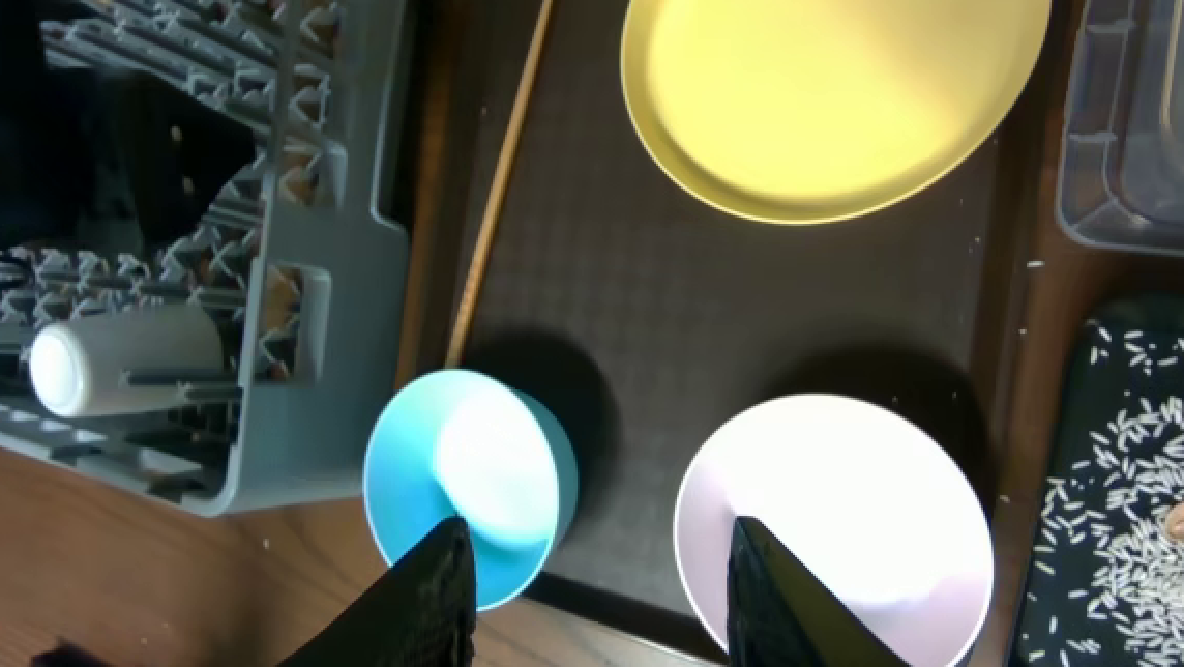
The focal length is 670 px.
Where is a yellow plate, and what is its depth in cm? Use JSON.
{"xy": [826, 73], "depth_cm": 31.6}
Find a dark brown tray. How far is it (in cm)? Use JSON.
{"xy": [669, 311], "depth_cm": 34.3}
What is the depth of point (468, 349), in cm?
39.3
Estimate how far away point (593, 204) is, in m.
0.365
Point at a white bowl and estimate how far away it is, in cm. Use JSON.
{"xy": [816, 465], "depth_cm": 29.5}
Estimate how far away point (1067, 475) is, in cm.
26.9
